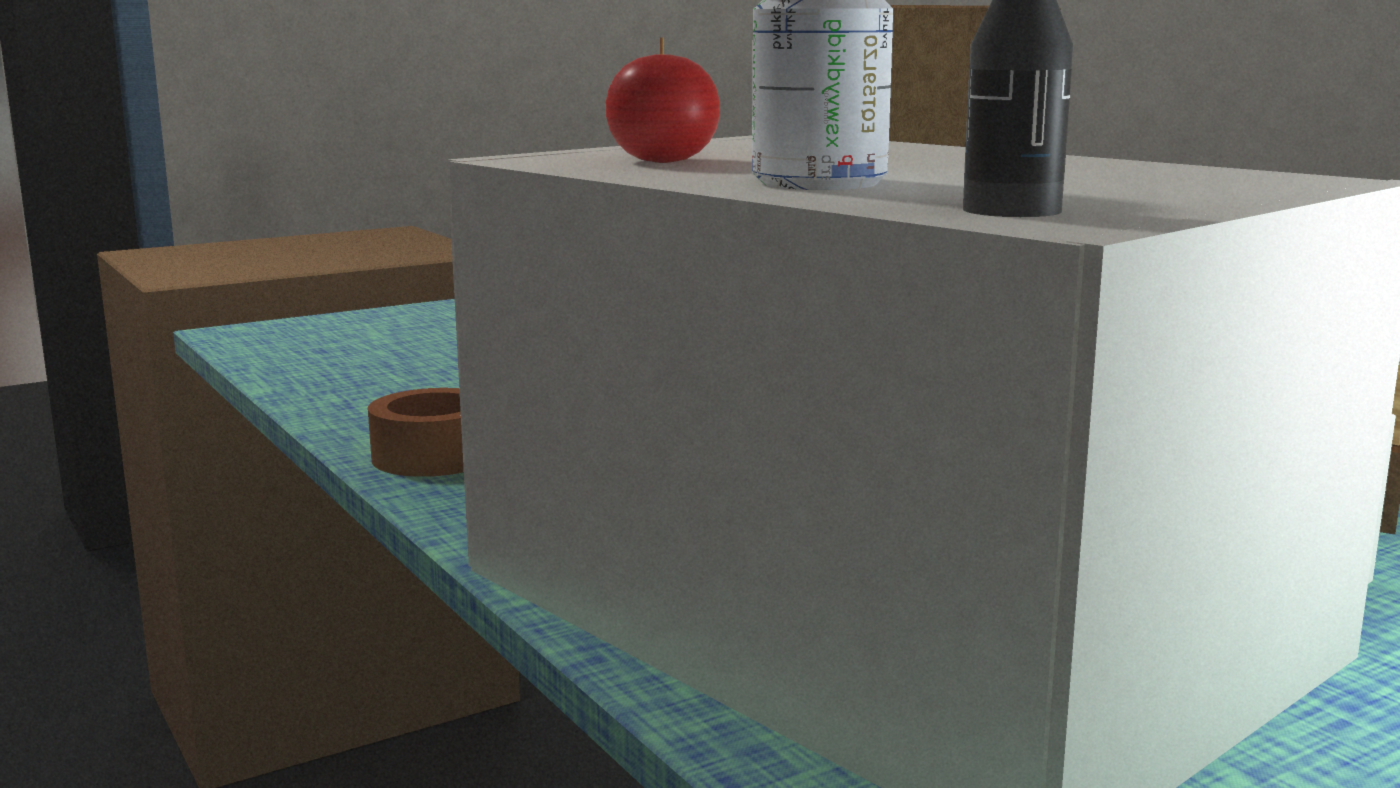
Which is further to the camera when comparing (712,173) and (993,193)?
(712,173)

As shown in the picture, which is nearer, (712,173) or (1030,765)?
(1030,765)

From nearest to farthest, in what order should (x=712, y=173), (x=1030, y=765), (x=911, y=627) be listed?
1. (x=1030, y=765)
2. (x=911, y=627)
3. (x=712, y=173)

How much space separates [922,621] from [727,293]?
19.0cm

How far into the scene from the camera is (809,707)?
0.696 metres

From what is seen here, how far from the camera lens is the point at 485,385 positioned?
876 millimetres

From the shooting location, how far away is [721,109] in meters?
4.469

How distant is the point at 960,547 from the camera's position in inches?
23.66

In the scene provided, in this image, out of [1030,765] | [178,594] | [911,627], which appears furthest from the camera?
[178,594]

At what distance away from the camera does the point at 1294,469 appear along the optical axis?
2.253ft

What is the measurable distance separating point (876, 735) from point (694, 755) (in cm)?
9.8

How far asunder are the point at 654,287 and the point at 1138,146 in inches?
142.21

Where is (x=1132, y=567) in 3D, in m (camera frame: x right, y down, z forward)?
(0.190, 0.076, 0.591)

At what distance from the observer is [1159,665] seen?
2.059 feet

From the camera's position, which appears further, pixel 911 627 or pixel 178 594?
pixel 178 594

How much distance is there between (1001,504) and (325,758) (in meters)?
2.032

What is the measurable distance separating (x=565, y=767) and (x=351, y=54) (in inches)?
133.75

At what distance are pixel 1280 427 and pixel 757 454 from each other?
25.9 centimetres

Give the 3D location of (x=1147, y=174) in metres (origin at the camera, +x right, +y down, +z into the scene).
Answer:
(0.257, -0.126, 0.772)

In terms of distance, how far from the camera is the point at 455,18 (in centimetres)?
475.0

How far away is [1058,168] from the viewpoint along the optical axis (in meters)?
0.606

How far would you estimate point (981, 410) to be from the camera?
57.8 cm

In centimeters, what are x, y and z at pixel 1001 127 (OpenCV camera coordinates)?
(13.4, -11.8, 59.7)
